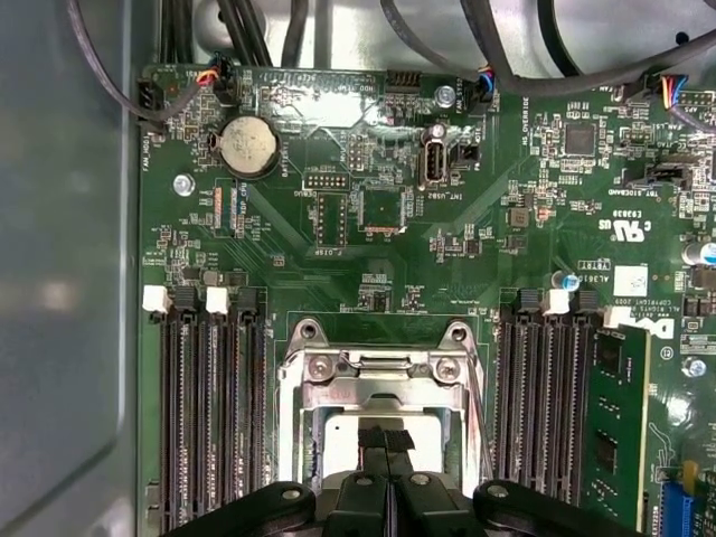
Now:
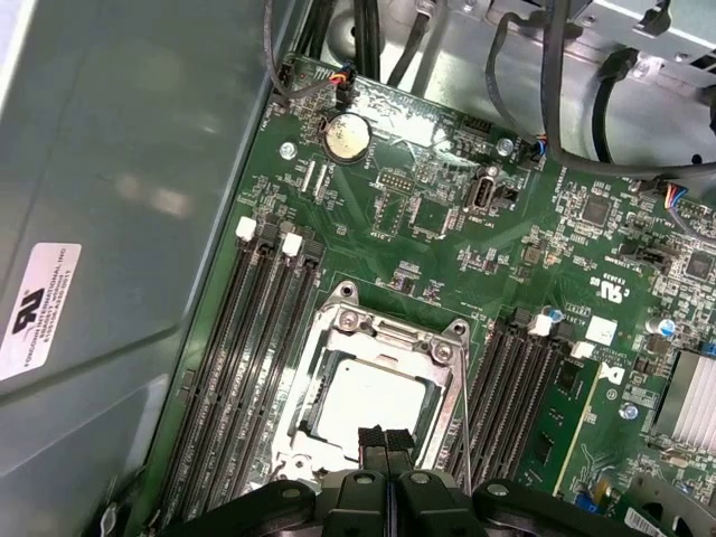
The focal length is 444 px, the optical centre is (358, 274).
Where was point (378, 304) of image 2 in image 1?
[352, 335]
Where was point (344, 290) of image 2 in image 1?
[304, 331]
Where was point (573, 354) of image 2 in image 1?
[607, 324]
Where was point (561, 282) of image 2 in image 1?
[564, 238]
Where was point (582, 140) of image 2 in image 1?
[537, 59]
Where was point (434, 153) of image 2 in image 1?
[362, 132]
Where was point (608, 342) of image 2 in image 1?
[643, 293]
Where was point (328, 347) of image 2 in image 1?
[306, 407]
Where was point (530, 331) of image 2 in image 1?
[546, 313]
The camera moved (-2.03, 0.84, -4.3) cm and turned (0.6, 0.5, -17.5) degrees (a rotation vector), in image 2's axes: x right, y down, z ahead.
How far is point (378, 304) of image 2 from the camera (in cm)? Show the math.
Match in image 1: (352, 335)
Lens distortion: small
Corrected for the turn = (352, 335) rotated by (-0.6, -0.5, 17.5) degrees = (329, 334)
Parallax in x = 329 - 378 = -49 px
Pixels from centre = 329 - 358 = -29 px
Depth = (focal length · move right - pixels from centre · move ahead) / parallax = (444 · (-2.03) - (-29) · (-4.3)) / (-49) = (-901.32 - 124.7) / (-49) = -1026.02 / (-49) = 20.9 cm
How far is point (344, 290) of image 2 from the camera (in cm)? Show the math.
Match in image 1: (304, 331)
Lens distortion: small
Corrected for the turn = (304, 331) rotated by (-0.6, -0.5, 17.5) degrees = (285, 316)
Parallax in x = 285 - 344 = -59 px
Pixels from centre = 285 - 358 = -73 px
Depth = (focal length · move right - pixels from centre · move ahead) / parallax = (444 · (-2.03) - (-73) · (-4.3)) / (-59) = (-901.32 - 313.9) / (-59) = -1215.22 / (-59) = 20.6 cm
